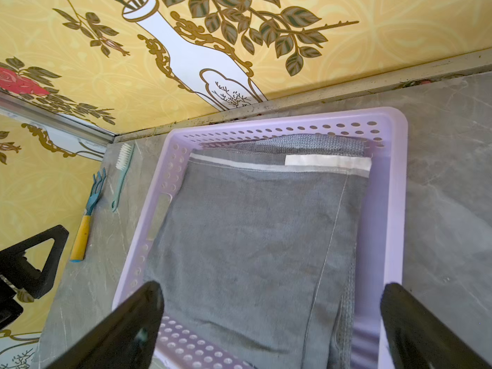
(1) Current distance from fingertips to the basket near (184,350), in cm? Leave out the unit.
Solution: 22.4
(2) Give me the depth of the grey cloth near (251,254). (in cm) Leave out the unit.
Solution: 26.4
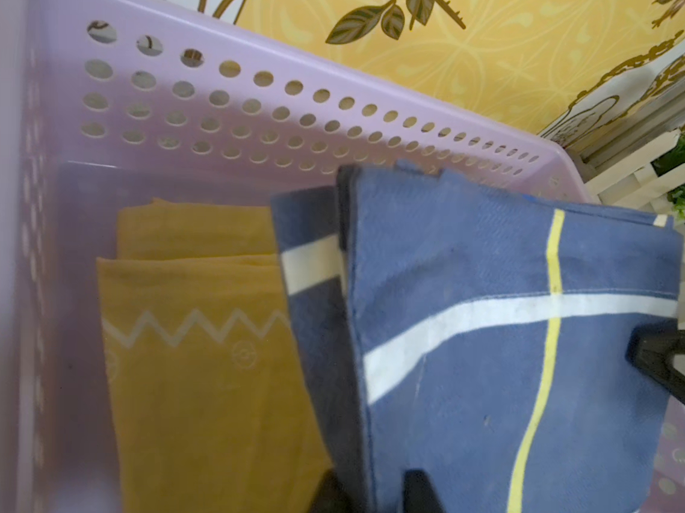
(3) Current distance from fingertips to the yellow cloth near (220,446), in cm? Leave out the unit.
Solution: 7.6
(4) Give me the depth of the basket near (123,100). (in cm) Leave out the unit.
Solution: 16.3
